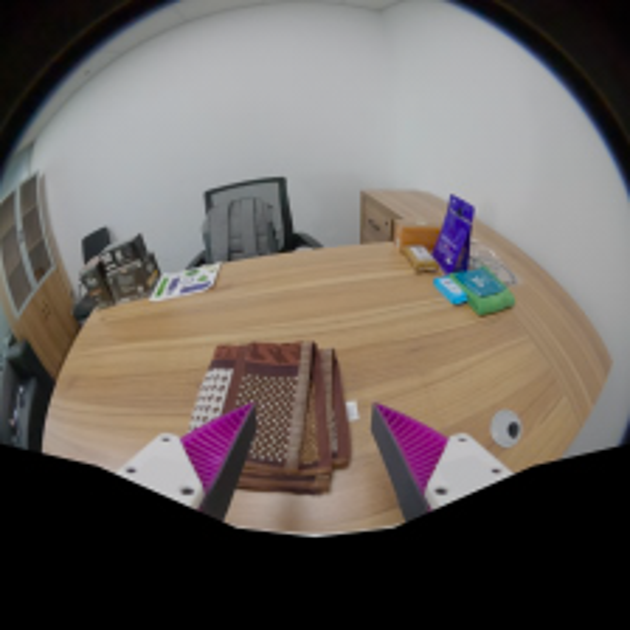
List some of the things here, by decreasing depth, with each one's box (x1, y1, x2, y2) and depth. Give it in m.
wooden cabinet: [360, 191, 447, 245]; 1.096 m
black office chair: [186, 177, 323, 267]; 1.069 m
gray backpack: [202, 197, 278, 262]; 0.970 m
brown small box: [394, 222, 442, 250]; 0.630 m
purple snack bag: [433, 194, 475, 273]; 0.536 m
brown small box: [107, 253, 160, 304]; 0.520 m
blue tissue packet: [456, 267, 506, 298]; 0.481 m
blue tissue packet: [433, 276, 467, 304]; 0.464 m
green wipes package: [450, 267, 515, 315]; 0.431 m
brown patterned folded cloth: [191, 343, 349, 492]; 0.264 m

